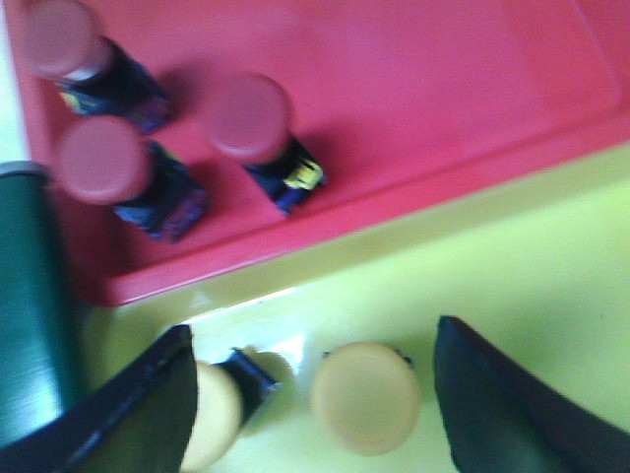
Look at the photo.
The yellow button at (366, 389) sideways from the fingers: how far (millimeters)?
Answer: 16 mm to the right
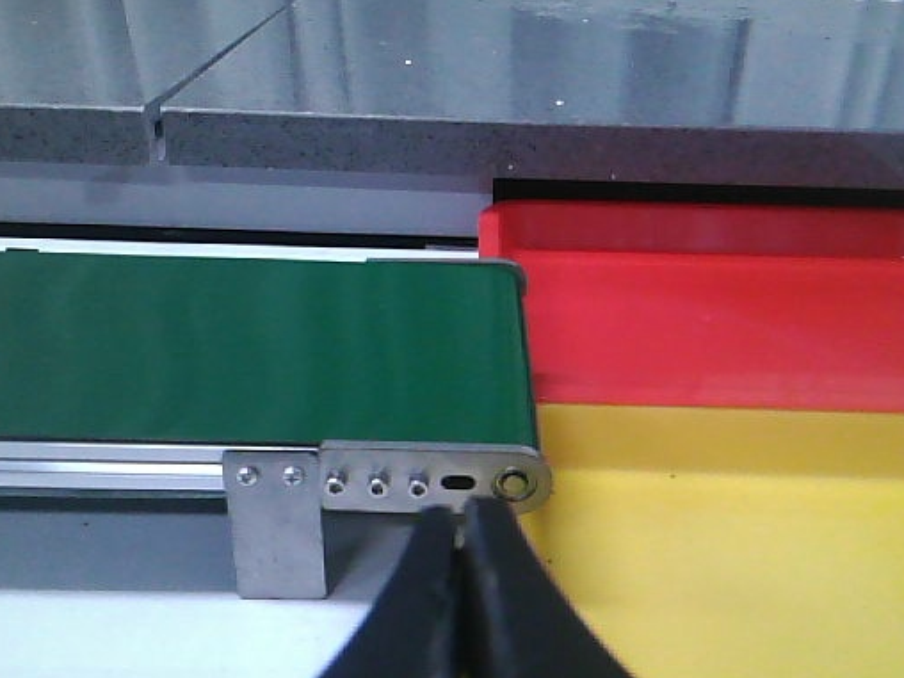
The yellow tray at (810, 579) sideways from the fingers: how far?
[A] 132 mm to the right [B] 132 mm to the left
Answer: A
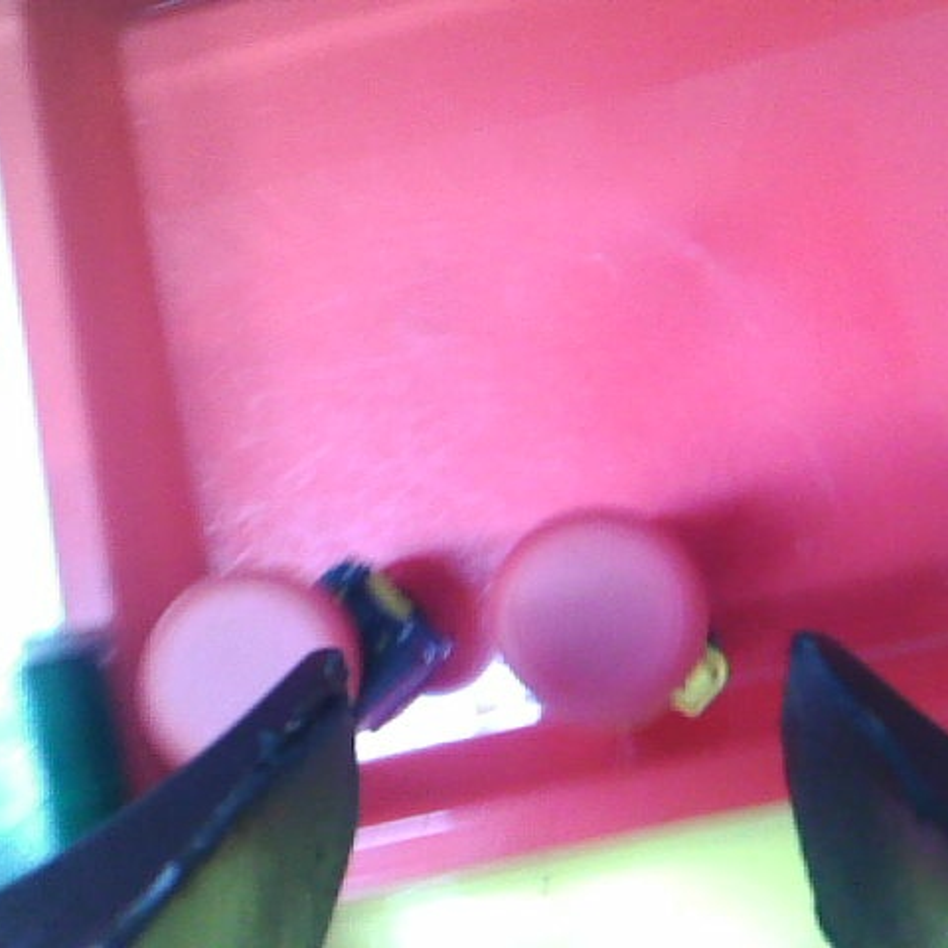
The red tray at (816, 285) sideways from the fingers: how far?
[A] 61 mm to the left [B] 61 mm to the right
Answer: B
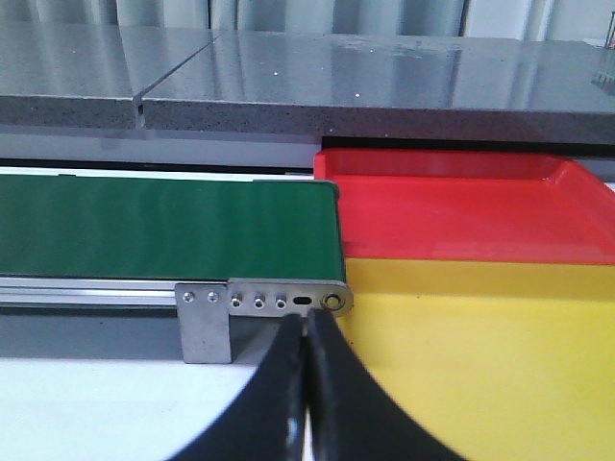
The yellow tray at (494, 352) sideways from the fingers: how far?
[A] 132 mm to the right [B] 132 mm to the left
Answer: A
